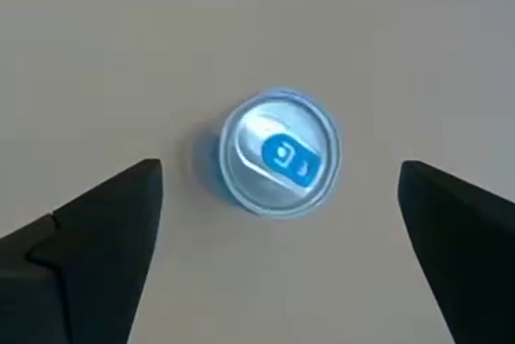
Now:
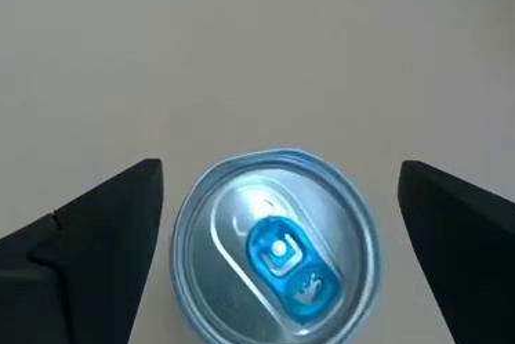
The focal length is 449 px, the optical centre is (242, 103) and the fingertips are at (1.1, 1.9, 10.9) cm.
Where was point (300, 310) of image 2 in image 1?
[301, 179]
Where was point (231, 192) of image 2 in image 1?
[245, 128]
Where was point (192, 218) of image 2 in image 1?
[225, 144]
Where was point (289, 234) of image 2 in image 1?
[285, 141]
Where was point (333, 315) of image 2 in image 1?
[323, 178]
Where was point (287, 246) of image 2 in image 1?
[285, 148]
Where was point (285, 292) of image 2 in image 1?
[291, 172]
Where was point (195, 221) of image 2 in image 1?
[227, 146]
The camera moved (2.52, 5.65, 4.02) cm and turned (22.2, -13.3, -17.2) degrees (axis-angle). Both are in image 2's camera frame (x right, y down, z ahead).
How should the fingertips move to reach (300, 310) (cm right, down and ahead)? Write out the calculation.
Match in image 1: (301, 179)
Lens distortion: small
Without the rotation = (301, 179) rotated by (-22.2, 13.3, 17.2) degrees = (370, 428)
Parallax in y = 428 - 310 = 118 px
Pixels from centre = 428 - 103 = 325 px
Depth = (focal length * move down - pixels from centre * move ahead) / parallax = (449 * 5.65 - 325 * 4.02) / 118 = (2536.85 - 1306.5) / 118 = 1230.35 / 118 = 10.4 cm
Right of the camera = (x - centre x) * depth / focal length = (300 - 242) * 10.4 / 449 = 1.3 cm
Down from the camera = (y - centre y) * depth / focal length = (310 - 103) * 10.4 / 449 = 4.8 cm
From the fingertips = (right, down, depth) - fingertips = (1.3, 4.8, 10.4) - (1.1, 1.9, 10.9) = (0.2, 2.9, -0.5) cm
Between the fingers? no
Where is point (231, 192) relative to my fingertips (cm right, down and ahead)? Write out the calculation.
Match in image 1: (245, 128)
Lens distortion: small
Without the rotation = (245, 128) rotated by (-22.2, 13.3, 17.2) degrees = (320, 334)
Parallax in y = 334 - 192 = 142 px
Pixels from centre = 334 - 103 = 231 px
Depth = (focal length * move down - pixels from centre * move ahead) / parallax = (449 * 5.65 - 231 * 4.02) / 142 = (2536.85 - 928.62) / 142 = 1608.23 / 142 = 11.3 cm
Right of the camera = (x - centre x) * depth / focal length = (231 - 242) * 11.3 / 449 = -0.3 cm
Down from the camera = (y - centre y) * depth / focal length = (192 - 103) * 11.3 / 449 = 2.2 cm
From the fingertips = (right, down, depth) - fingertips = (-0.3, 2.2, 11.3) - (1.1, 1.9, 10.9) = (-1.4, 0.3, 0.4) cm
Between the fingers? yes
